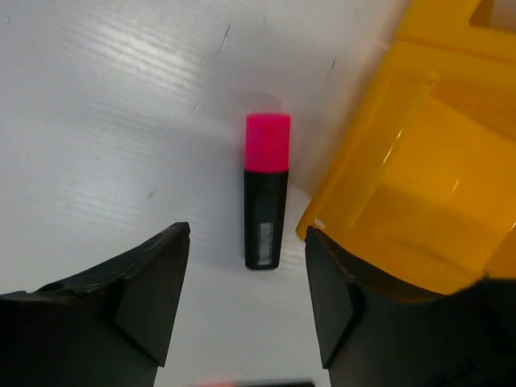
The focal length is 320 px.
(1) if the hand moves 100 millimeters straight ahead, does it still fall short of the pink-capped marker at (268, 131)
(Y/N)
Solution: N
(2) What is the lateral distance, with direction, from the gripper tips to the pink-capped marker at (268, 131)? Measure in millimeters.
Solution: right by 11
